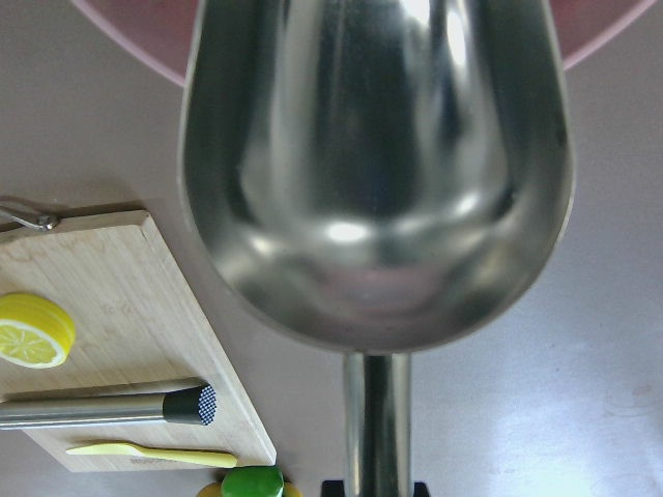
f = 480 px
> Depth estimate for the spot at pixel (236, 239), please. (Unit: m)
0.123
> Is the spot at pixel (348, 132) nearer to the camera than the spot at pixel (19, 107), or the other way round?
spot at pixel (348, 132)
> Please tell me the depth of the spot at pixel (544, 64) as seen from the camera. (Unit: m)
0.125
